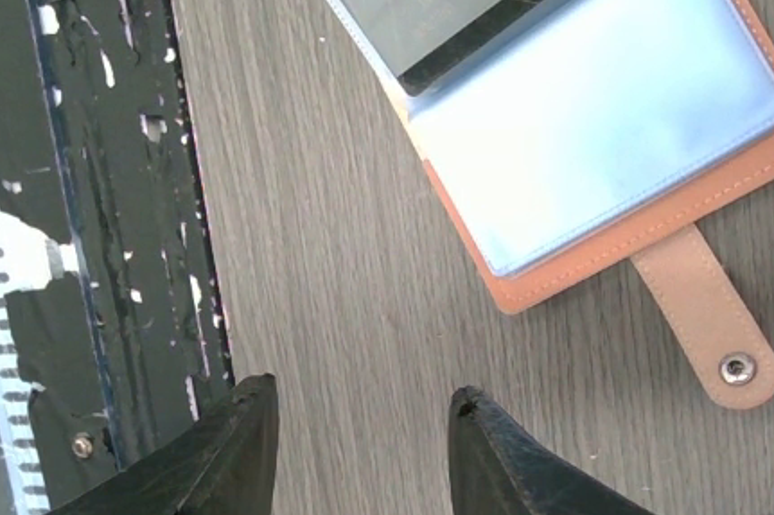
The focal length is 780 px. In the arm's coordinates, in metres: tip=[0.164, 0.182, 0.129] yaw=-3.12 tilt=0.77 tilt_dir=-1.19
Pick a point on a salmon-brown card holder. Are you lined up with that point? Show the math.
Salmon-brown card holder: pixel (593, 90)
Where the gripper would land if lowered vertically: (483, 305)
Offset right in the image ~ 0.034 m
Offset up in the image ~ 0.068 m
Image right, in the arm's axes = (cos(yaw), sin(yaw)) = (cos(-3.12), sin(-3.12)) = (-1.000, -0.022)
Image up, in the arm's axes = (-sin(yaw), cos(yaw)) = (0.022, -1.000)
Move = offset right * image right + offset up * image up = 0.034 * (-1.000, -0.022) + 0.068 * (0.022, -1.000) = (-0.033, -0.069) m
Target = tip + move = (0.164, 0.182) + (-0.033, -0.069) = (0.131, 0.113) m
Distance to move = sqrt((-0.033)**2 + (-0.069)**2) = 0.076 m
Lined up (within 0.02 m)? 0.076 >= 0.02, so no
